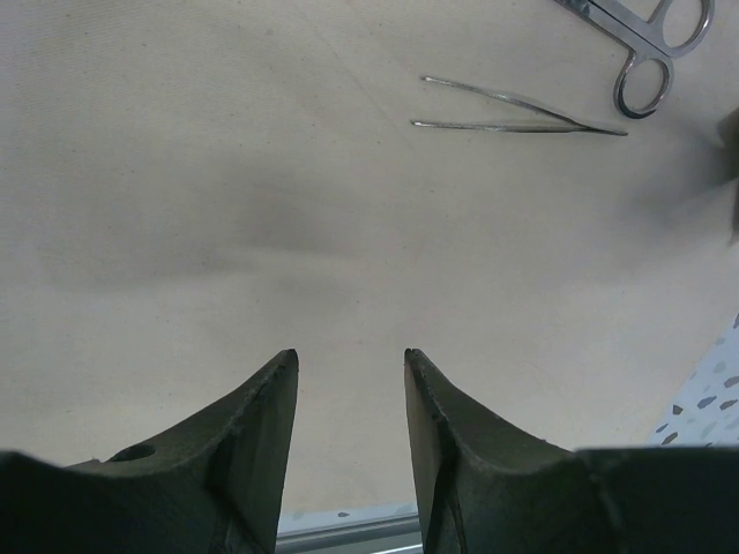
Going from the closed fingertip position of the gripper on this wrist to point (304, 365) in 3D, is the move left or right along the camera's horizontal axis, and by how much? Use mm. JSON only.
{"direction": "left", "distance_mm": 26}

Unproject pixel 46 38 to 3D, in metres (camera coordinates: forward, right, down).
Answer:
(0.124, -0.092, -0.068)

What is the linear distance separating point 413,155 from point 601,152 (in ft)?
0.298

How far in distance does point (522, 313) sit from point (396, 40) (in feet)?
0.484

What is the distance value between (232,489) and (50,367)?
14.1 centimetres

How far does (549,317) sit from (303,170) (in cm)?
15.7

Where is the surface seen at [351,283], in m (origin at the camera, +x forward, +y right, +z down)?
(0.195, -0.011, 0.001)

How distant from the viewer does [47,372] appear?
17.2 cm

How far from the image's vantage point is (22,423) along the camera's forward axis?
0.589ft

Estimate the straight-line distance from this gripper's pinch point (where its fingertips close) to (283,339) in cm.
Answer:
6.0

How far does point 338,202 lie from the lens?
0.175 metres

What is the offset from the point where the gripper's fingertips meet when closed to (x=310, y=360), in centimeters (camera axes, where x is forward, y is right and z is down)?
(6.0, -2.3, 1.3)

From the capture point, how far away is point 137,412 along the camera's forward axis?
0.635 ft

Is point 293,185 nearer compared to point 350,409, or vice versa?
point 293,185

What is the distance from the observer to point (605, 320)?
0.859ft

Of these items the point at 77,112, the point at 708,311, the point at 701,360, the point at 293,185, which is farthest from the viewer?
the point at 701,360

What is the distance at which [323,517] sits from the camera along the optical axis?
27.7 cm

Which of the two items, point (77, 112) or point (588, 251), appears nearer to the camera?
point (77, 112)

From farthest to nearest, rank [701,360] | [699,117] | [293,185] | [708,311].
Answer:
1. [701,360]
2. [708,311]
3. [699,117]
4. [293,185]

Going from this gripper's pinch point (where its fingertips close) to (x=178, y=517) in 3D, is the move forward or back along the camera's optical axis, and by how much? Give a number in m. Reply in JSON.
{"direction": "back", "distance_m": 0.095}

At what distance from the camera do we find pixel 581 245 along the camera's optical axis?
0.225 m

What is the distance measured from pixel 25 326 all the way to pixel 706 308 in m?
0.362

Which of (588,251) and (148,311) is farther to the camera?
(588,251)

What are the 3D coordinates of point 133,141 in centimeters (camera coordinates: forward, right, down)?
(14.3, -7.8, -4.5)

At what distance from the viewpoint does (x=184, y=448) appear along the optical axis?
0.073 metres

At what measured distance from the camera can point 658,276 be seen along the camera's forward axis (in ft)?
0.842

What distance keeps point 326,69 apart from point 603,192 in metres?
0.143
